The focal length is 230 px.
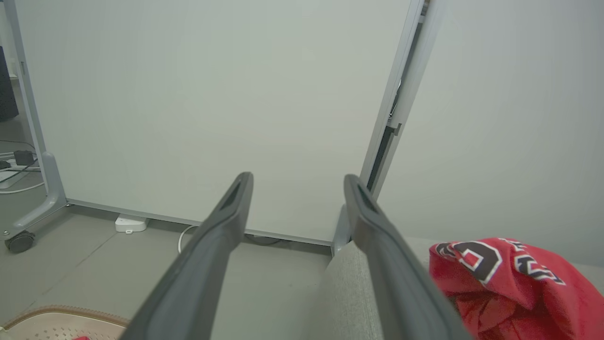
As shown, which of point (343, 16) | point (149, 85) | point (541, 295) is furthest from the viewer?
point (149, 85)

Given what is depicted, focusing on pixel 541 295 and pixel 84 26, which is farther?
pixel 84 26

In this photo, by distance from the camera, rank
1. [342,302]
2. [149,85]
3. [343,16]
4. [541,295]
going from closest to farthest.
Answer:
[541,295]
[342,302]
[343,16]
[149,85]

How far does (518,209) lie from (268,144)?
79.5cm

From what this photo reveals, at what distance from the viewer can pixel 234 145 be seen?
651 millimetres

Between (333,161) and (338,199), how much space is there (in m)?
0.128

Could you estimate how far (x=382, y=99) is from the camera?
1.913 ft

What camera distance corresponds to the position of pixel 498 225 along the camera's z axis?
71.7 cm

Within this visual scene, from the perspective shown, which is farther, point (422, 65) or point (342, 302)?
point (422, 65)

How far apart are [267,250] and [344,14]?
73.1 cm

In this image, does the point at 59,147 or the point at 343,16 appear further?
the point at 59,147

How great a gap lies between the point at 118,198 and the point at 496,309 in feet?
3.115

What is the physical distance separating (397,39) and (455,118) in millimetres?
254

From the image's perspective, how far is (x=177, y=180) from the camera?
0.705 meters

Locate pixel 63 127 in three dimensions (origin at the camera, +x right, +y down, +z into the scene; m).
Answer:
(-0.696, -0.119, 0.650)

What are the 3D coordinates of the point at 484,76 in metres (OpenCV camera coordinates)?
(0.449, -0.222, 0.543)

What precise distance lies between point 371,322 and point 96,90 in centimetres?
81.8

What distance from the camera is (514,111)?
571mm

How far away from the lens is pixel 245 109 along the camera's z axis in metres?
0.609

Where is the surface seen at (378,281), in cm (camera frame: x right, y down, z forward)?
(2.4, 3.4, 6.9)

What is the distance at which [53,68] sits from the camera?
58.2 centimetres

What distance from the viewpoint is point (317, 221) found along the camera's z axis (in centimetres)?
74.6

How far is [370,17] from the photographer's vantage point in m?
0.511
